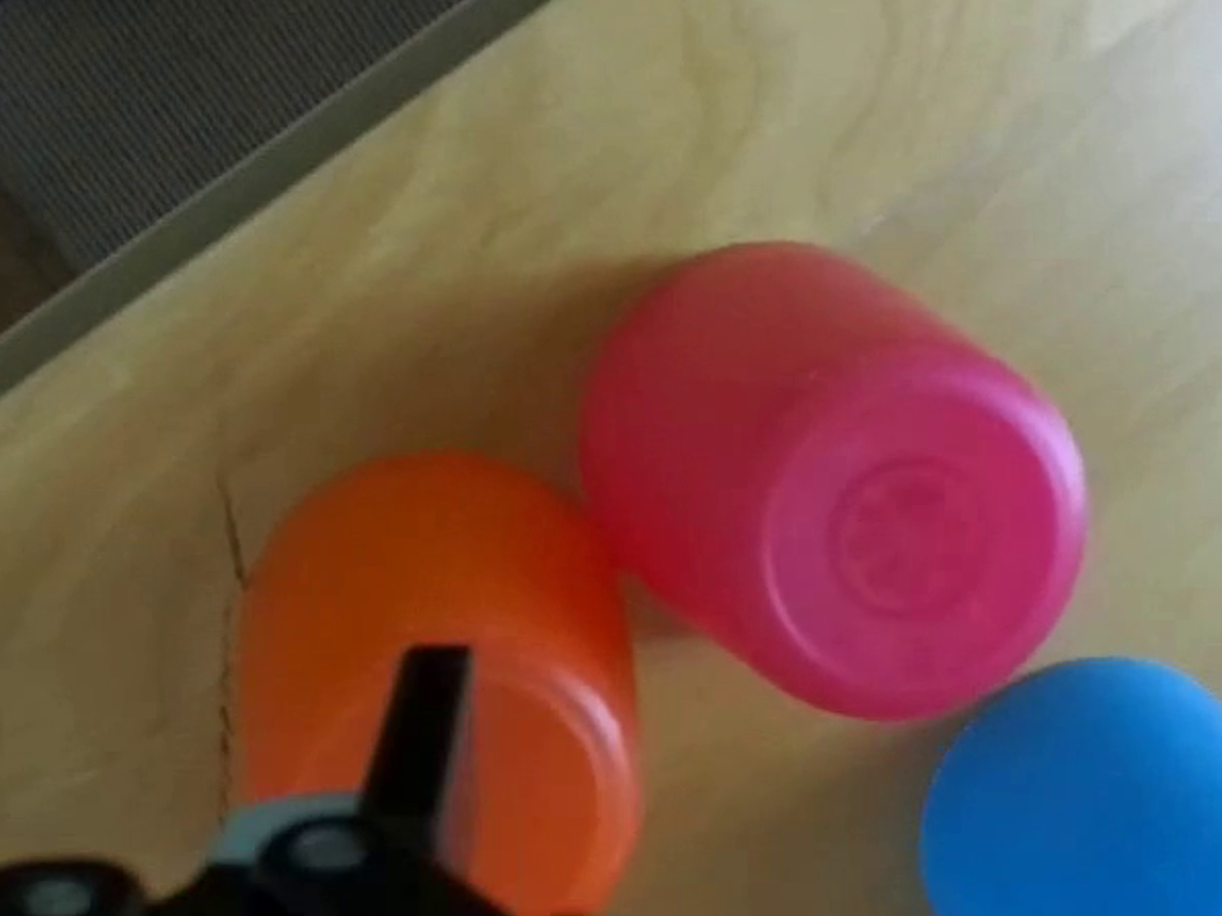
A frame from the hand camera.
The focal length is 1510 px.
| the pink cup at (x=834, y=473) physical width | 5.6 centimetres |
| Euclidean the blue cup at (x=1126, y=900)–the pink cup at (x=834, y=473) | 10.3 centimetres |
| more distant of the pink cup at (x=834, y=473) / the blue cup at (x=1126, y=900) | the blue cup |
